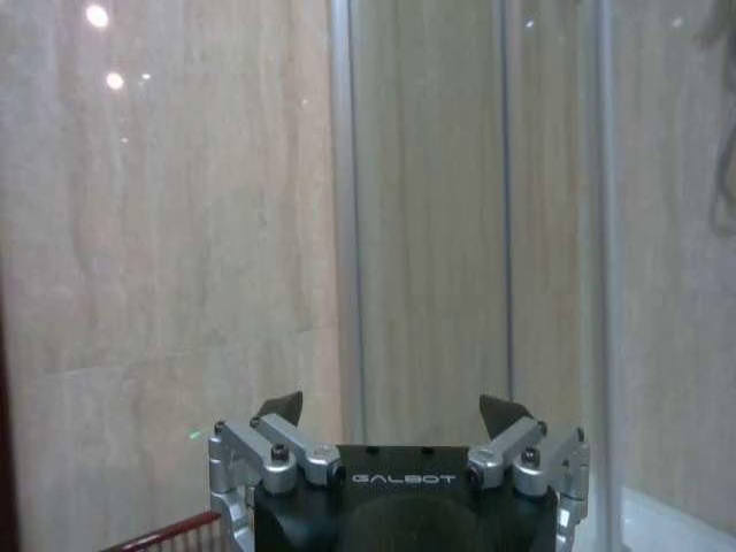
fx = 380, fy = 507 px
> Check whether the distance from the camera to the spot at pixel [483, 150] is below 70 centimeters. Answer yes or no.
Yes
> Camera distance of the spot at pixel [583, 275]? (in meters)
Roughly 0.397 meters
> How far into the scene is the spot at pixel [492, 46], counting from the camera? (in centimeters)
Roughly 46.0 centimeters
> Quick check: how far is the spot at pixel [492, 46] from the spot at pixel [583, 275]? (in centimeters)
Roughly 23.3 centimeters
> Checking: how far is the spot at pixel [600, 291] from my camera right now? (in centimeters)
Roughly 38.8 centimeters
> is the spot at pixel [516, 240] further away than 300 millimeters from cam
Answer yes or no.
Yes
